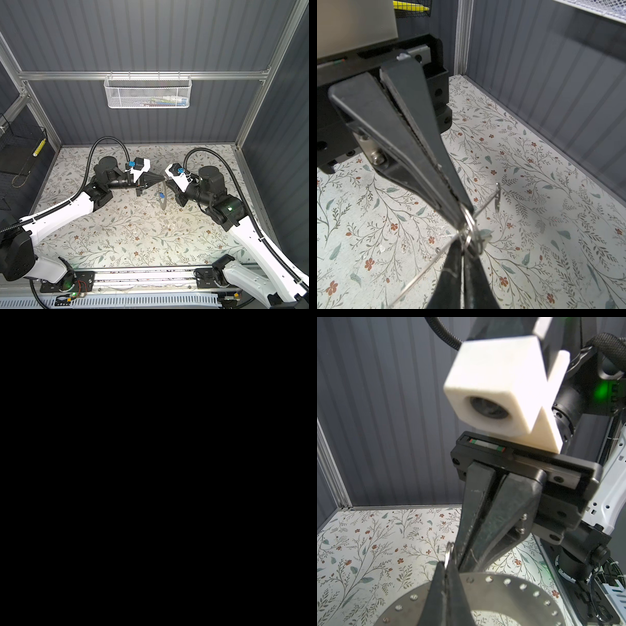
Seen from the camera, the spot at pixel x=348, y=608 lies at a depth of 0.351 m.
Of the spot at pixel x=461, y=409 and the spot at pixel x=416, y=473, the one nearer the lens is the spot at pixel x=461, y=409.
In this image, the depth of the spot at pixel x=480, y=360 is roughly 0.065 m.
Relative to the camera, the spot at pixel x=567, y=364 sits at a depth of 0.091 m.
The offset in depth of the spot at pixel x=442, y=502 relative to the spot at pixel x=369, y=556 is 0.262 m.
The distance separating the spot at pixel x=461, y=409 and the spot at pixel x=480, y=360 is roughly 0.022 m.
